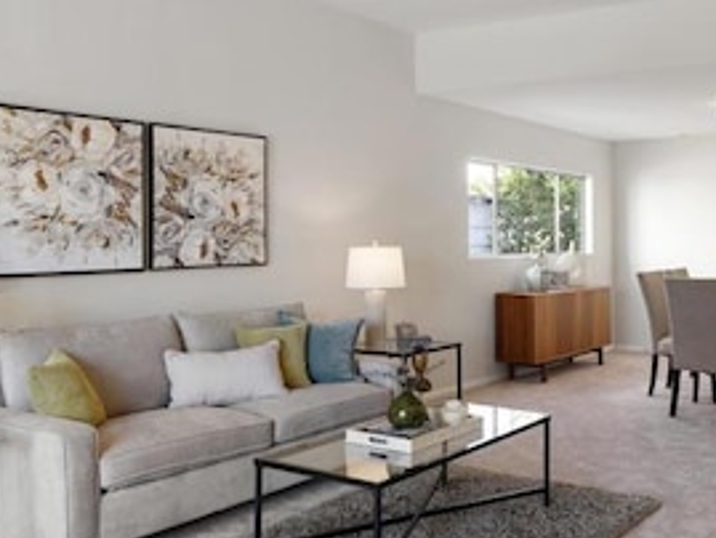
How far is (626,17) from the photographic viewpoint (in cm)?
491

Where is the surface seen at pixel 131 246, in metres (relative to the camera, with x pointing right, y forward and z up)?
(-1.07, 4.43, 0.11)

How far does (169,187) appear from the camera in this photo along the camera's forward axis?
15.0 ft

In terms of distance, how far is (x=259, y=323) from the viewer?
4639 mm

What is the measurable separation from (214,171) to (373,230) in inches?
52.4

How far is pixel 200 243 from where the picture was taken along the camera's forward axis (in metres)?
4.70

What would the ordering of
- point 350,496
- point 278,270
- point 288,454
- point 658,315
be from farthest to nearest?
point 658,315 → point 278,270 → point 350,496 → point 288,454

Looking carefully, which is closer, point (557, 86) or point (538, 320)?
point (557, 86)

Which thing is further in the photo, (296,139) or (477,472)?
(296,139)

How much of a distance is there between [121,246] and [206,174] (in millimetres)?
617

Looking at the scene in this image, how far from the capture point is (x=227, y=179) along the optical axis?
482cm

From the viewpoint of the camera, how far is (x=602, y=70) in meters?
5.05

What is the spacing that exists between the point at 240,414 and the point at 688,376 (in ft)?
14.2

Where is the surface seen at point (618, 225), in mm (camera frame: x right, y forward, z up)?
(2815, 8622, 478)

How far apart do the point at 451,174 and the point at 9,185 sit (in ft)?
10.8

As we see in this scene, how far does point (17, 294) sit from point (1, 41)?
1.08 metres

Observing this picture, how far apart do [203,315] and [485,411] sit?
154 centimetres

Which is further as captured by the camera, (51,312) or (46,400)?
(51,312)

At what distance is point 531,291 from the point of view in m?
7.14

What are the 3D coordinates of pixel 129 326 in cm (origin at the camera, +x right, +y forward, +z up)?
(-100, 411, -27)

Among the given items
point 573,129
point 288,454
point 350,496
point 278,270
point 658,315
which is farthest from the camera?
point 573,129

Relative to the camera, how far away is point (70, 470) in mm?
3143

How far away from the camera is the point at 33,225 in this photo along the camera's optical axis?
4083mm
